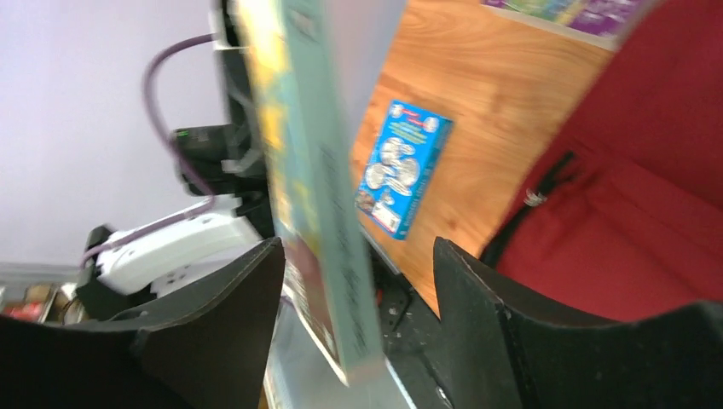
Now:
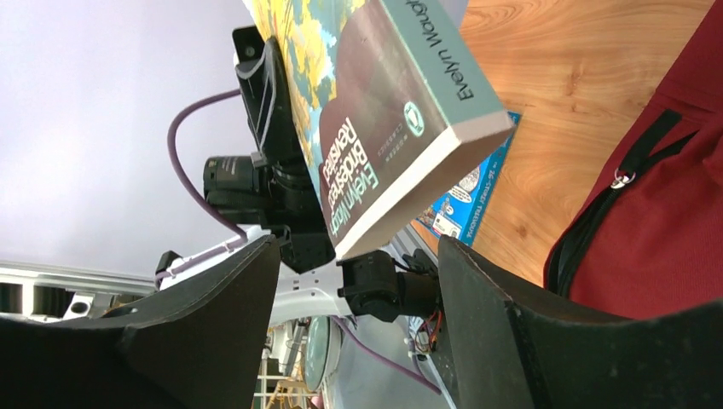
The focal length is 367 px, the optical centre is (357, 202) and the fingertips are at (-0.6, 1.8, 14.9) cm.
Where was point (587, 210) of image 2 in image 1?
[510, 219]
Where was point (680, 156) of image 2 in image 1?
[574, 185]
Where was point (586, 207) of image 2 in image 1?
[509, 217]
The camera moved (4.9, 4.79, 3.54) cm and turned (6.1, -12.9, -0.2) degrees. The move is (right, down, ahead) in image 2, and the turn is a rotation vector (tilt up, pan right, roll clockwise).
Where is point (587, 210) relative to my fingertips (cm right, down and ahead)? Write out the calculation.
In image 1: (510, 219)
Lens distortion: small
Without the rotation = (510, 219) rotated by (-6.1, 12.9, 0.2) degrees = (622, 264)
Shift in y = 264 − 210 = 54 px
Pixels from centre = 264 − 202 = 62 px
Depth = (focal length × move down − pixels from centre × move ahead) / shift = (367 × 4.79 − 62 × 3.54) / 54 = (1757.93 − 219.48) / 54 = 1538.45 / 54 = 28.5 cm
Right of the camera ≈ 18.1 cm
Down from the camera ≈ 0.6 cm
From the fingertips = (right, down, depth) − fingertips = (18.1, 0.6, 28.5) − (-0.6, 1.8, 14.9) = (18.7, -1.2, 13.6) cm
Between the fingers? no
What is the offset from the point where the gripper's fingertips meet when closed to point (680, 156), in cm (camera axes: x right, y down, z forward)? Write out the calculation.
In image 1: (574, 185)
Lens distortion: small
Without the rotation = (574, 185) rotated by (-6.1, 12.9, 0.2) degrees = (706, 226)
Shift in y = 226 − 156 = 70 px
Pixels from centre = 226 − 202 = 24 px
Depth = (focal length × move down − pixels from centre × move ahead) / shift = (367 × 4.79 − 24 × 3.54) / 70 = (1757.93 − 84.96) / 70 = 1672.97 / 70 = 23.9 cm
Right of the camera ≈ 21.3 cm
Down from the camera ≈ -3.0 cm
From the fingertips = (right, down, depth) − fingertips = (21.3, -3.0, 23.9) − (-0.6, 1.8, 14.9) = (21.9, -4.8, 9.0) cm
Between the fingers? no
